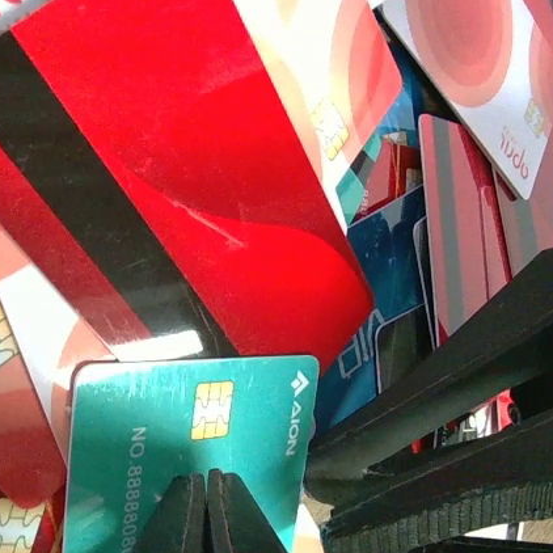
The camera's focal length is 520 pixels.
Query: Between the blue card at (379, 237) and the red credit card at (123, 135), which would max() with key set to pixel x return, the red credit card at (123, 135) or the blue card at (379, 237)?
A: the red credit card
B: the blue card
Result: B
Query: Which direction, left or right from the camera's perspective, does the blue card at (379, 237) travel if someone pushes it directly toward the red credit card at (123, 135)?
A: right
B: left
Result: B
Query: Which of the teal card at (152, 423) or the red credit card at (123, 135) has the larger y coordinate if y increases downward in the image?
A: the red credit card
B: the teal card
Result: B
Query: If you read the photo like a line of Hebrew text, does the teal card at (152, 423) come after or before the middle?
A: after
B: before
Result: A
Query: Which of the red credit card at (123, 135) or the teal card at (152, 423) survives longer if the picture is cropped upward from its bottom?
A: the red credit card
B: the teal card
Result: A
